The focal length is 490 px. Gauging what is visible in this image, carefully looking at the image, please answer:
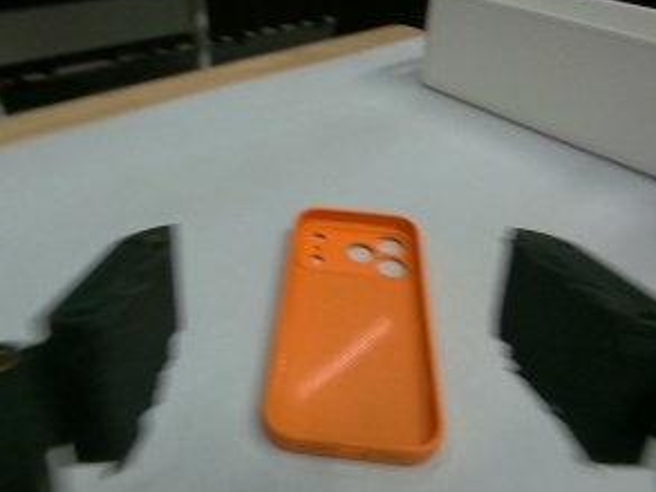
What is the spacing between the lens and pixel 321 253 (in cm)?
28.8

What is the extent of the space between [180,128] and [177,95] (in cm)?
10.8

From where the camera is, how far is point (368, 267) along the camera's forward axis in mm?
284

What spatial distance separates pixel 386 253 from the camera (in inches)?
11.58

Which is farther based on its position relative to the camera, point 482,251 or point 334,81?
point 334,81

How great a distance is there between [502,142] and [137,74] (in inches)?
78.72

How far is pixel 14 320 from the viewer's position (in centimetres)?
23.3

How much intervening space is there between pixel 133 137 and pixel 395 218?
227 millimetres

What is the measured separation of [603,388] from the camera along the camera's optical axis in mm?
75

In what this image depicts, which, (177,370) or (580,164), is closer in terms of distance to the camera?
(177,370)

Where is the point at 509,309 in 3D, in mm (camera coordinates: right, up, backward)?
(36, -13, -98)

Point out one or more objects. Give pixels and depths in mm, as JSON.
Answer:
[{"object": "orange phone case", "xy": [354, 325], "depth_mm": 250}]

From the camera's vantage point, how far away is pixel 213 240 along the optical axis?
29.4cm

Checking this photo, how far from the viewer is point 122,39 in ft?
5.469

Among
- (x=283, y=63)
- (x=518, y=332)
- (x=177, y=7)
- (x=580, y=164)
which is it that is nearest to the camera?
(x=518, y=332)

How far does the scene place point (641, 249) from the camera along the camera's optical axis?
1.062 ft

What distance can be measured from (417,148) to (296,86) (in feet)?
0.518

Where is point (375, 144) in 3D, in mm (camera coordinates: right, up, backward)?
(38, 84, -404)
